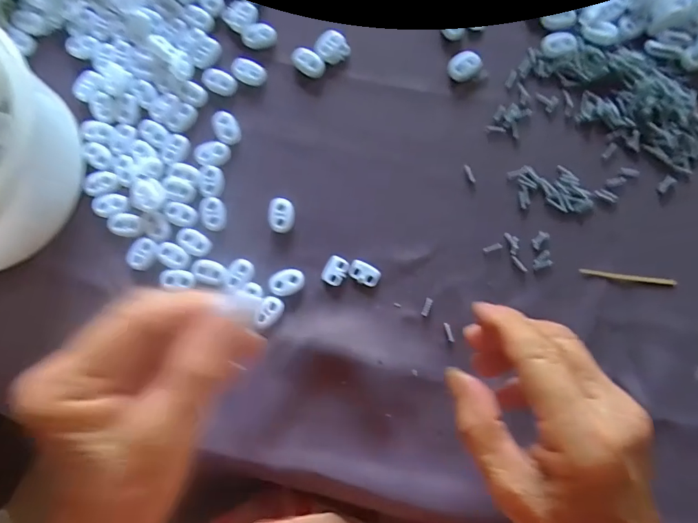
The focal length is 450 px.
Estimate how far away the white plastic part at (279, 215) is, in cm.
30.3
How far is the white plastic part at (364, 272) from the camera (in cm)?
29.5
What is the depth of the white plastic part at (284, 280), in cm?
29.7
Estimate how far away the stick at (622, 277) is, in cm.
28.7
